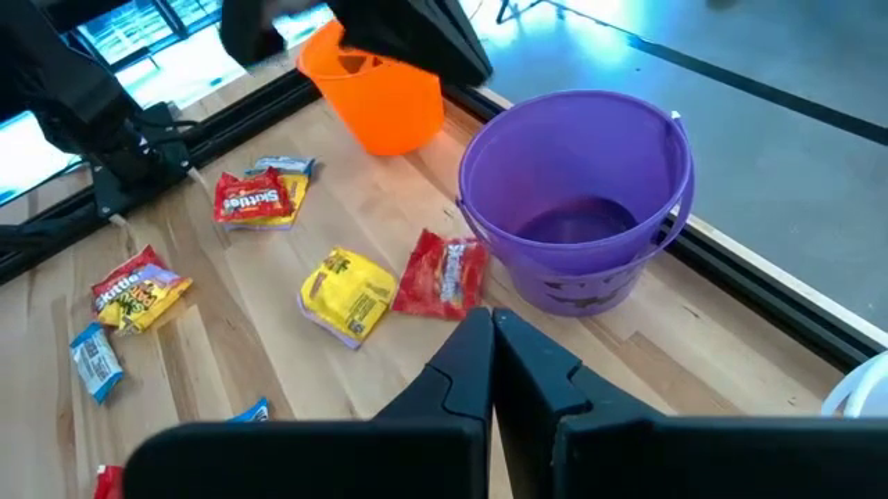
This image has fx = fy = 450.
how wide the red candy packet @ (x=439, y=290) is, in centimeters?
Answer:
Approx. 6.8 cm.
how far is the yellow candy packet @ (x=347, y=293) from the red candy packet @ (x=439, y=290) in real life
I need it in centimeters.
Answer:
Approx. 8.1 cm.
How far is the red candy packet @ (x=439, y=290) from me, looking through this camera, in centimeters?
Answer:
Approx. 38.6 cm.
